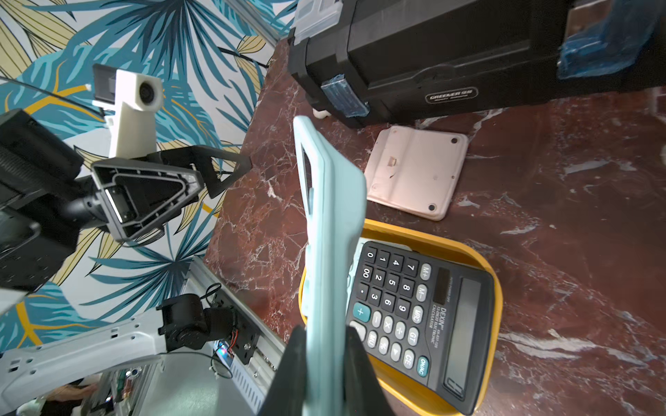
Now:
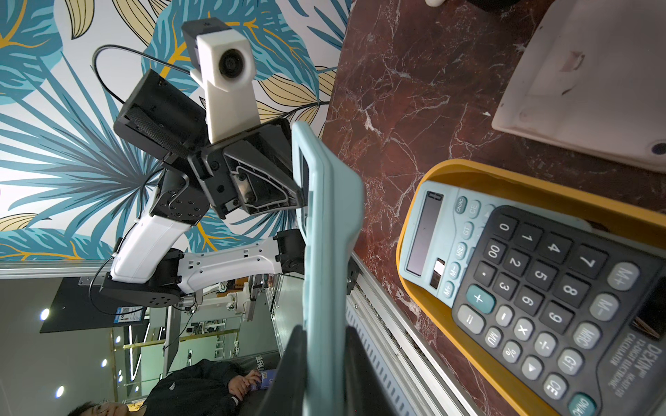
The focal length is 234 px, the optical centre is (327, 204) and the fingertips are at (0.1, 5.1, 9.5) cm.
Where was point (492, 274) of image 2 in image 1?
[366, 290]
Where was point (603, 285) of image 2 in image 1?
[419, 279]
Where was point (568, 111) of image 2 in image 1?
[394, 187]
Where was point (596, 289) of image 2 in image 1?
[417, 283]
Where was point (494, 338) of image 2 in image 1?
[373, 339]
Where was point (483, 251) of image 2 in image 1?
[360, 275]
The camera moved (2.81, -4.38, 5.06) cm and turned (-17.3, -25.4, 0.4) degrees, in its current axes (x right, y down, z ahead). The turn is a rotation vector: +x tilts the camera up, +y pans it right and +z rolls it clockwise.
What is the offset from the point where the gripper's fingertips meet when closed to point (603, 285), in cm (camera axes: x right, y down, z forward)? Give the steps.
In image 1: (419, 279)
Lens distortion: small
Without the rotation = (419, 279) rotated by (17.3, 25.4, -0.4) degrees = (565, 216)
Shift in y = 216 − 285 = -69 px
Pixels from centre = 216 − 204 = 12 px
Depth = (focal length × move down − pixels from centre × move ahead) ÷ shift = (234 × (-4.38) − 12 × 5.06) ÷ (-69) = (-1024.92 − 60.72) ÷ (-69) = -1085.64 ÷ (-69) = 15.7 cm
Right of the camera ≈ 18.6 cm
Down from the camera ≈ 5.1 cm
From the fingertips = (right, down, depth) − fingertips = (18.6, 5.1, 15.7) − (0.1, 5.1, 9.5) = (18.5, 0.0, 6.2) cm
Between the fingers? no
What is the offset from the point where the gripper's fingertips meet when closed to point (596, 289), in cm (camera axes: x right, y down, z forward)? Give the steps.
In image 1: (417, 283)
Lens distortion: small
Without the rotation = (417, 283) rotated by (17.3, 25.4, -0.4) degrees = (561, 221)
Shift in y = 221 − 289 = -68 px
Pixels from centre = 221 − 204 = 17 px
Depth = (focal length × move down − pixels from centre × move ahead) ÷ shift = (234 × (-4.38) − 17 × 5.06) ÷ (-68) = (-1024.92 − 86.02) ÷ (-68) = -1110.94 ÷ (-68) = 16.3 cm
Right of the camera ≈ 18.8 cm
Down from the camera ≈ 5.6 cm
From the fingertips = (right, down, depth) − fingertips = (18.8, 5.6, 16.3) − (0.1, 5.1, 9.5) = (18.7, 0.5, 6.8) cm
Between the fingers? no
